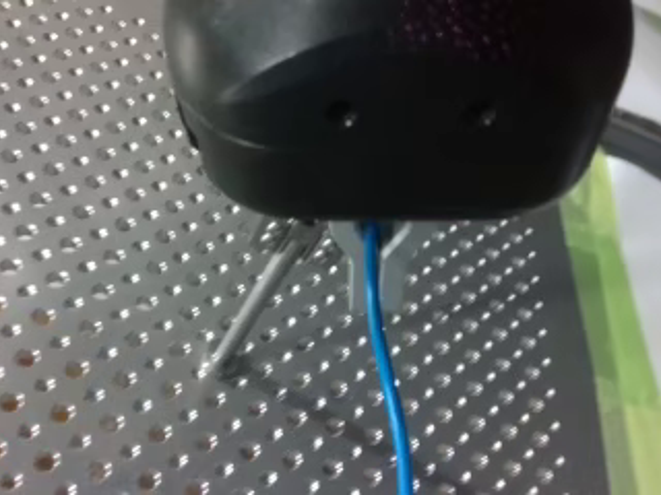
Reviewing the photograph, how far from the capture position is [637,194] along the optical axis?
502 mm

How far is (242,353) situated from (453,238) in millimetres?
167

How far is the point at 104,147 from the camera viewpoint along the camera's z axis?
0.335m

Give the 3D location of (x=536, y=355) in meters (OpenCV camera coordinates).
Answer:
(0.123, 0.065, 0.375)

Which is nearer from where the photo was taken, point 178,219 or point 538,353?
point 178,219

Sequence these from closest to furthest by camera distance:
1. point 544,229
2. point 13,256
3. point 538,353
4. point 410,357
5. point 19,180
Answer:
1. point 13,256
2. point 19,180
3. point 410,357
4. point 538,353
5. point 544,229

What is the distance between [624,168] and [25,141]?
1.423ft

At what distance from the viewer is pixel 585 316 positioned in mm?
409

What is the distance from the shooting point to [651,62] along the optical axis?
65.8 cm

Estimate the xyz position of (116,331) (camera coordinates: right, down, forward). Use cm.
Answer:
(-9.7, 3.8, 28.4)

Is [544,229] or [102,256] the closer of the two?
[102,256]

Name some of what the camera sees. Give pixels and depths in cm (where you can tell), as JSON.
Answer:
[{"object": "black housing", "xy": [401, 93]}, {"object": "perforated table", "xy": [40, 256], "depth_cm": 29.4}, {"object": "blue cable", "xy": [391, 392]}]

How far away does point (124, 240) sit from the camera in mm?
310

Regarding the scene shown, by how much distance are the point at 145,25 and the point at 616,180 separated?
0.365 metres

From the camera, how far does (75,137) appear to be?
33.1cm

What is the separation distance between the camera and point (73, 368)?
269mm

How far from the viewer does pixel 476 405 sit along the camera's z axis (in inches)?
13.32

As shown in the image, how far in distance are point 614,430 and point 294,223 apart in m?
0.269
